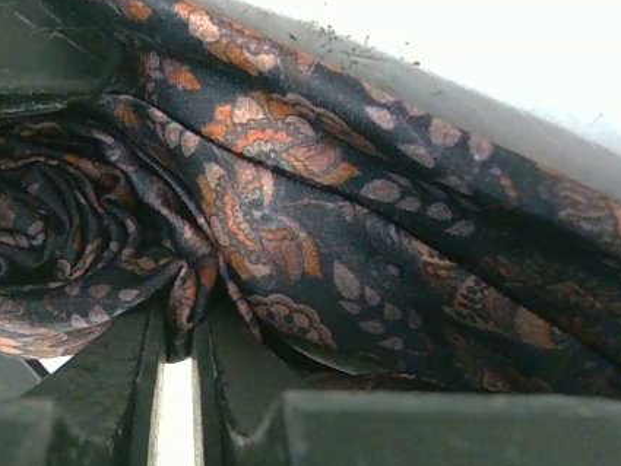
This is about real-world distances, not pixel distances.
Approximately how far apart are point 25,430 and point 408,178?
0.074m

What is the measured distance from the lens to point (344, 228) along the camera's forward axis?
0.105 meters

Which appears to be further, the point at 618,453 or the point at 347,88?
the point at 347,88

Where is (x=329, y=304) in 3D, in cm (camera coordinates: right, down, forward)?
(0.3, 1.2, 11.0)

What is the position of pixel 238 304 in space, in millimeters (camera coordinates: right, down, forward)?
(-14, 13, 119)

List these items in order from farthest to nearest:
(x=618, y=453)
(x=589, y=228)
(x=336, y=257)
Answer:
(x=336, y=257) > (x=589, y=228) > (x=618, y=453)

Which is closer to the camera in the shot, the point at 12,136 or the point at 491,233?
the point at 491,233

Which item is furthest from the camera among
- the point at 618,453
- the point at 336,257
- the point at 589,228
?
the point at 336,257

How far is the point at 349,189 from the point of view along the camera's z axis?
0.103m

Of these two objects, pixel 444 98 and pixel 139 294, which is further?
pixel 139 294

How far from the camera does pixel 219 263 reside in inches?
4.84

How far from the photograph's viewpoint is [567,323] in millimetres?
97

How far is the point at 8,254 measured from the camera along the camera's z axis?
0.119 metres

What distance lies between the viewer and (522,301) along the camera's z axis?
99 mm

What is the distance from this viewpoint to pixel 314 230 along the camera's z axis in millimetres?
107

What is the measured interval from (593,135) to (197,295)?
74mm

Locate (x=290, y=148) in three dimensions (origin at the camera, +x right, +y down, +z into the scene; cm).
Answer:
(-0.4, -1.4, 10.5)

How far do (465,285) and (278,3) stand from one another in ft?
0.164

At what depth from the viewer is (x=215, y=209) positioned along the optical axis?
11.6 cm

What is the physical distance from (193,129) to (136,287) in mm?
32

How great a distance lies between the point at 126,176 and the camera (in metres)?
0.124

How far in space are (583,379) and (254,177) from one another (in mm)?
57

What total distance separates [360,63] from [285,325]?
49 millimetres
